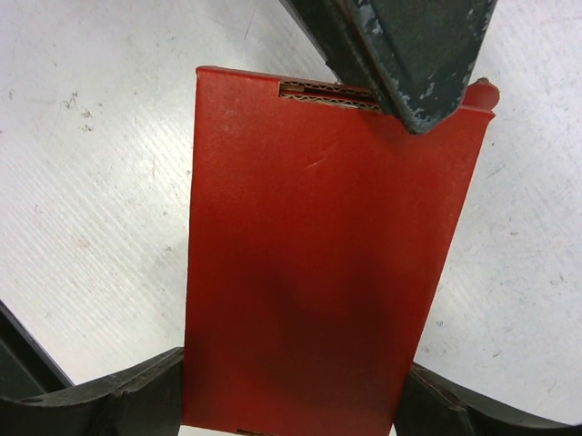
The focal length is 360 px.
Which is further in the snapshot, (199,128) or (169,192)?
(169,192)

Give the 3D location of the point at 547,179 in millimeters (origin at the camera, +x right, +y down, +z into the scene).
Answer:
(135, -20, 185)

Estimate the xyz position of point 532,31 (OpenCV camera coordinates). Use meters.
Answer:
(0.121, -0.092, 0.176)

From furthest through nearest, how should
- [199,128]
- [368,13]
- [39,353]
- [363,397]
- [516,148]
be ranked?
[39,353] → [516,148] → [363,397] → [199,128] → [368,13]

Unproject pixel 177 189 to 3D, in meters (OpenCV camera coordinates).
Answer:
(-0.060, -0.015, 0.194)

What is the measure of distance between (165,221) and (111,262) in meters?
0.04

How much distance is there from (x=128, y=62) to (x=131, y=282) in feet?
0.39

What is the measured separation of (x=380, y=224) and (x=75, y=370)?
0.21m

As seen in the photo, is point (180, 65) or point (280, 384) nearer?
point (280, 384)

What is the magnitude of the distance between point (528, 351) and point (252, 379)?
0.554 feet

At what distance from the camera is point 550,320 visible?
0.20 meters

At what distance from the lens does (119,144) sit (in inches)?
7.56

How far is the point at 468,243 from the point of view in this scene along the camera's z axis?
19.1cm

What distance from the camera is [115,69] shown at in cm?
18.7

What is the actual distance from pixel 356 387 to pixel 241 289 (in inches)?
1.95

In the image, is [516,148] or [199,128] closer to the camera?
[199,128]

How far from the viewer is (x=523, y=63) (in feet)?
0.58

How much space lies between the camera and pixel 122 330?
0.21 m

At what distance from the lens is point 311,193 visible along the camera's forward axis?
0.320ft

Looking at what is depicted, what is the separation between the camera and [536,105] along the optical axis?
18.0 centimetres

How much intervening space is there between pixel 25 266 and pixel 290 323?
17.9cm

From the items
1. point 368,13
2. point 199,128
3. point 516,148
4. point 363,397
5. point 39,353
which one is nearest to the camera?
point 368,13

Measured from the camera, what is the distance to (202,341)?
4.44 inches
